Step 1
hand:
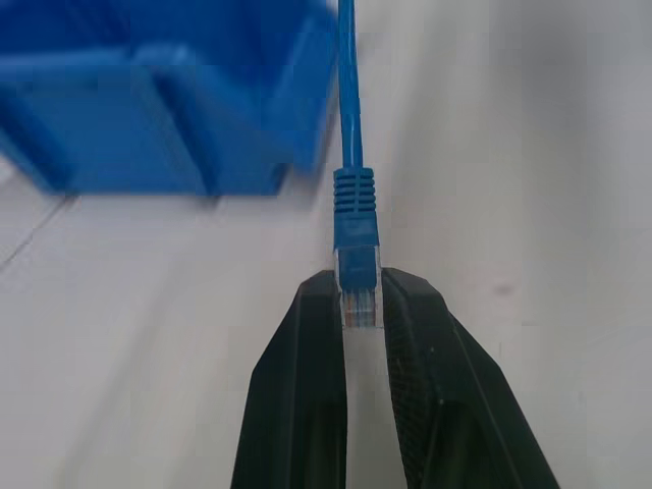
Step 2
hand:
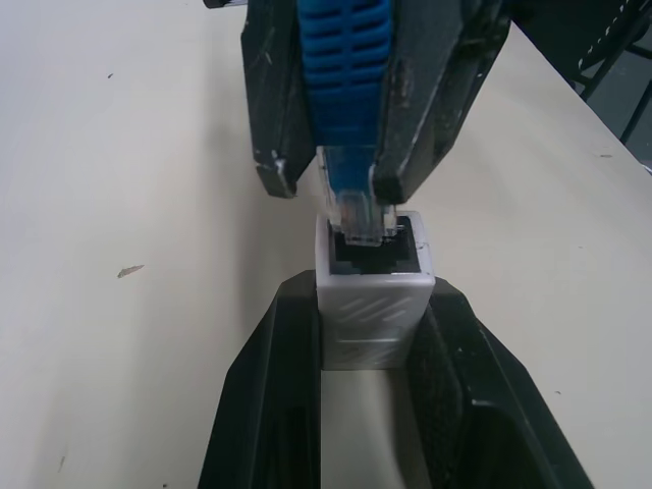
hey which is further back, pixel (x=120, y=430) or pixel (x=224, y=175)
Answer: pixel (x=224, y=175)
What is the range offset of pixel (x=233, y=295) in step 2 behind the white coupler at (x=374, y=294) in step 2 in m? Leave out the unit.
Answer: 0.034
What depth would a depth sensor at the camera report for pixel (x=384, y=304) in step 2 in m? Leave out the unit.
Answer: 0.073
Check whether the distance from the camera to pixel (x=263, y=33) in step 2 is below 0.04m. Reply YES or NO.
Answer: NO
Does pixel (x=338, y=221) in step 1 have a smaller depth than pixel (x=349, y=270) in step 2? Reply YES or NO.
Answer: NO
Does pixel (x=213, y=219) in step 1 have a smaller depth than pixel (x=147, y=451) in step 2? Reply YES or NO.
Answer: NO
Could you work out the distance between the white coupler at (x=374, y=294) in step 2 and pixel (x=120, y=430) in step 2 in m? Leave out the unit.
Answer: 0.063
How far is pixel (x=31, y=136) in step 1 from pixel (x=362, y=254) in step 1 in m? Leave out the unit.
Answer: 0.166
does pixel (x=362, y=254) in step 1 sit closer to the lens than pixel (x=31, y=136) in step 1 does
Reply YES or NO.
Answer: YES
